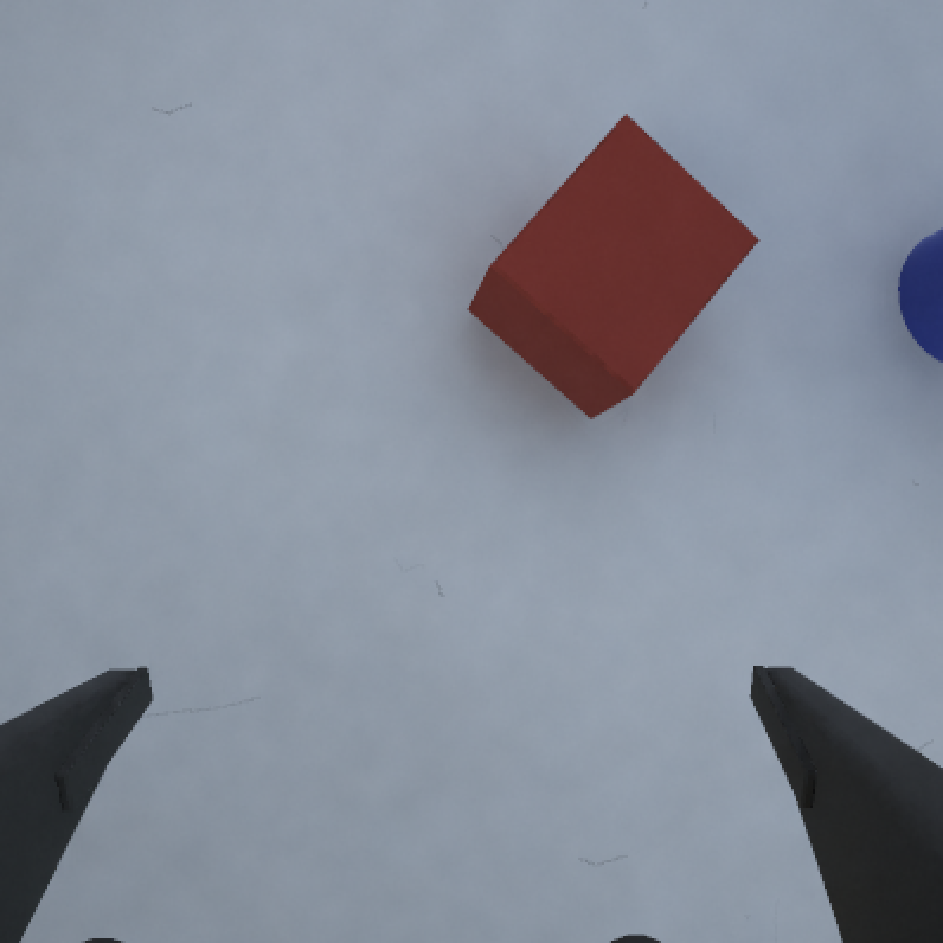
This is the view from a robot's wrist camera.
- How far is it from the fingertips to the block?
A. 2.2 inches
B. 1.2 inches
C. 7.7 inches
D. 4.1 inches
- D
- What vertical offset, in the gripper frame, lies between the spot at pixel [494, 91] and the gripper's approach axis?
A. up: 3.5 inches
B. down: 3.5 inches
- A
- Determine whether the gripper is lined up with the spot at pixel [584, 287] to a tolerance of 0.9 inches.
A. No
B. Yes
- A
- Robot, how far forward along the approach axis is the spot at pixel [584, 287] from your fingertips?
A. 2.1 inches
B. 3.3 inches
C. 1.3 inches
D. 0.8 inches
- B
